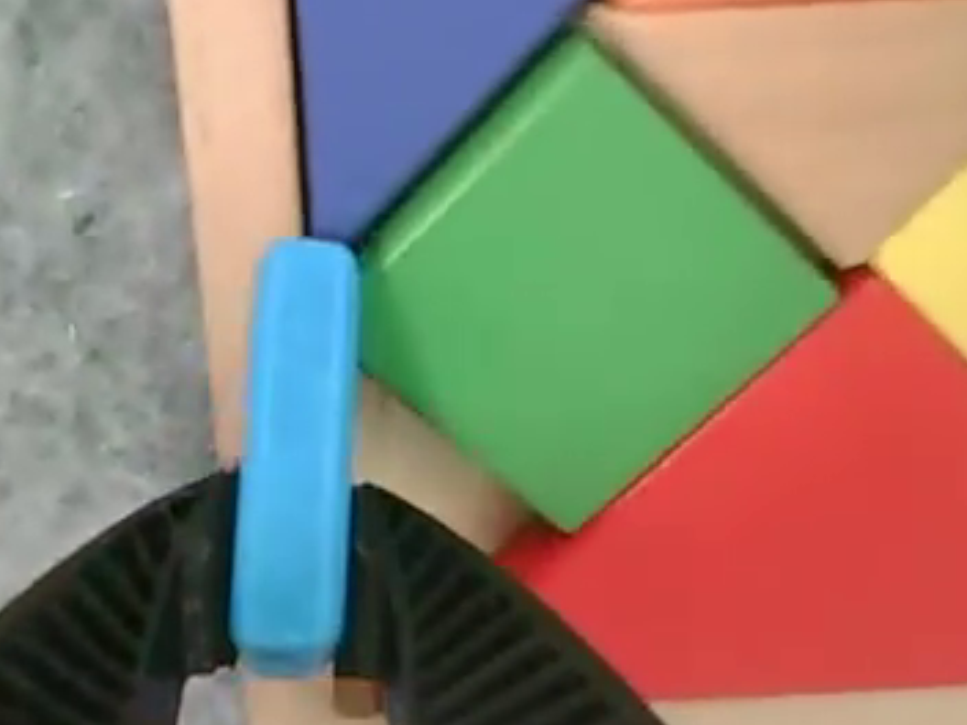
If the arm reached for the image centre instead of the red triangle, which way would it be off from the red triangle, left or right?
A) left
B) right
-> A)
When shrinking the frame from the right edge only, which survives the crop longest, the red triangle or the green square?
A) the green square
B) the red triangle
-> A)
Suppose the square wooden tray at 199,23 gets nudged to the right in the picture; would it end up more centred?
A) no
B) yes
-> B)
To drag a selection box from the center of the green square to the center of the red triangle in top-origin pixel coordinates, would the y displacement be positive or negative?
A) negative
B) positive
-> B)
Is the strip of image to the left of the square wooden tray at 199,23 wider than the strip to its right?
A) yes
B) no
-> B)
